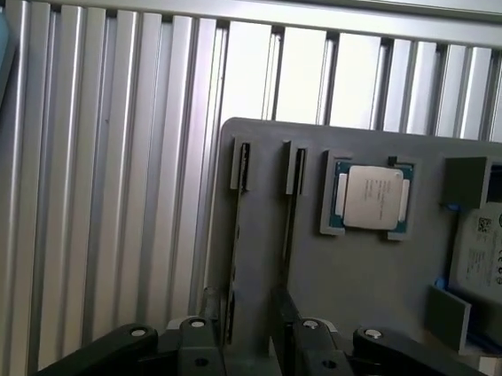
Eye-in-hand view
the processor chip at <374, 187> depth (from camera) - 234 mm
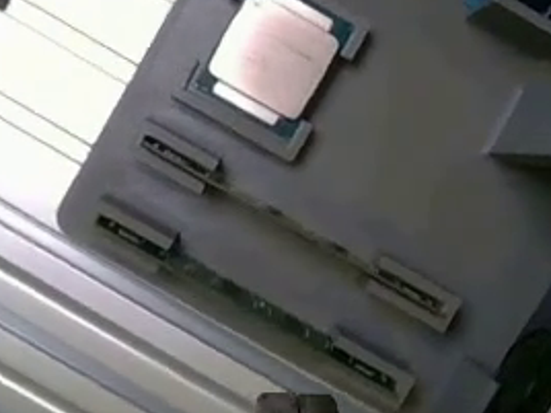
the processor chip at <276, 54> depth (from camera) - 320 mm
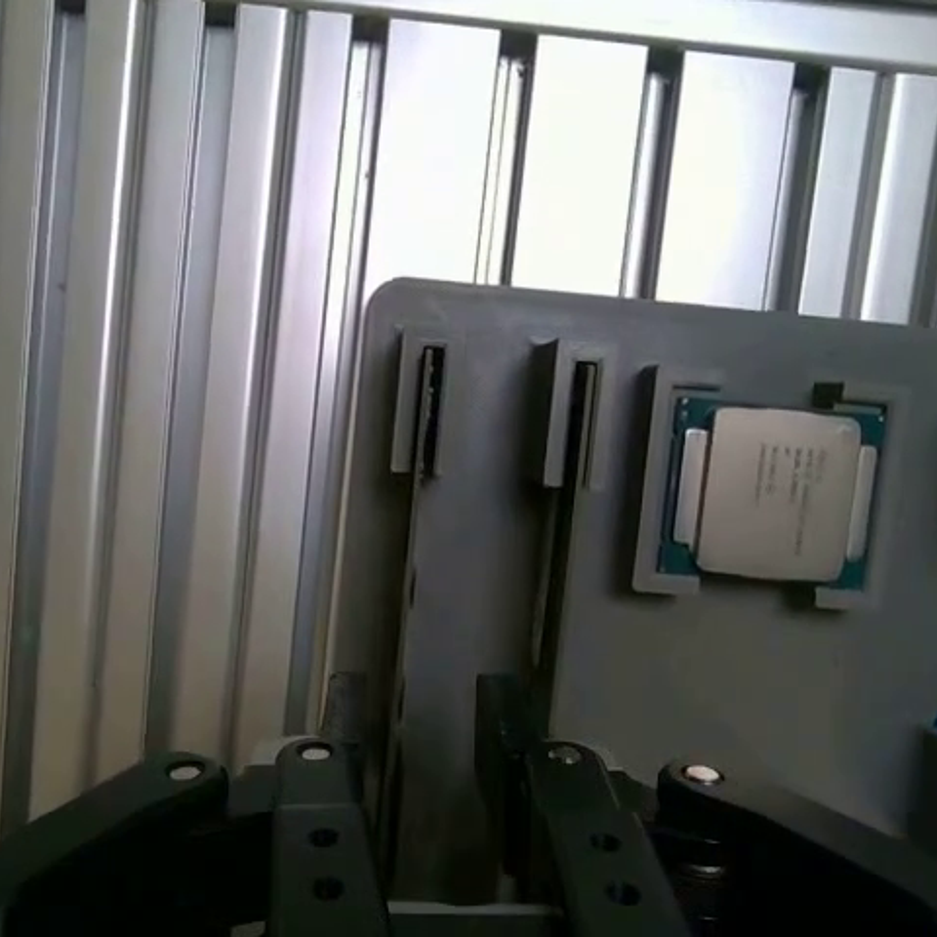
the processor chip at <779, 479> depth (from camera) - 189 mm
